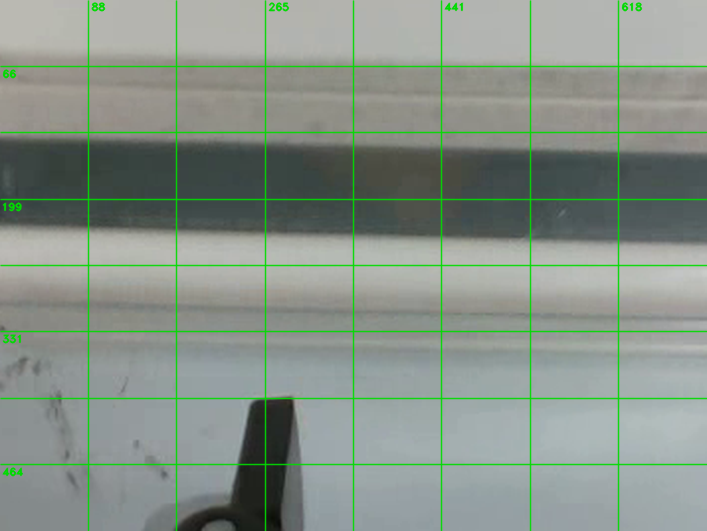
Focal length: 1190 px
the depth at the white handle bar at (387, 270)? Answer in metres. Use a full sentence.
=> Seen from the camera, the white handle bar at (387, 270) lies at a depth of 0.306m.
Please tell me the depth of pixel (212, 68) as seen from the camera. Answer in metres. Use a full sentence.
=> Pixel (212, 68) has a depth from the camera of 0.307m.
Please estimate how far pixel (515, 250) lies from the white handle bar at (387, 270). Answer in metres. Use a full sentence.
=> The distance separating pixel (515, 250) and the white handle bar at (387, 270) is roughly 0.034m.
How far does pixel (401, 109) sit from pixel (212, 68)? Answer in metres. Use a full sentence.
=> A straight line from pixel (212, 68) to pixel (401, 109) would be 0.052m long.
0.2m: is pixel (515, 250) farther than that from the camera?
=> yes
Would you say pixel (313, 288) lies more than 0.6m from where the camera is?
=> no
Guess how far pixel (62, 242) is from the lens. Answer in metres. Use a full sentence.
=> The distance between the camera and pixel (62, 242) comes out to 0.308m.
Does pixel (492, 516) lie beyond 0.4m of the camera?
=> yes
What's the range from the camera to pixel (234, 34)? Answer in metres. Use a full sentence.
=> Pixel (234, 34) has a depth from the camera of 0.305m.
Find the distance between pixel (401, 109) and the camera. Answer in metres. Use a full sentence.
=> By my estimate, pixel (401, 109) is 0.324m from the camera.
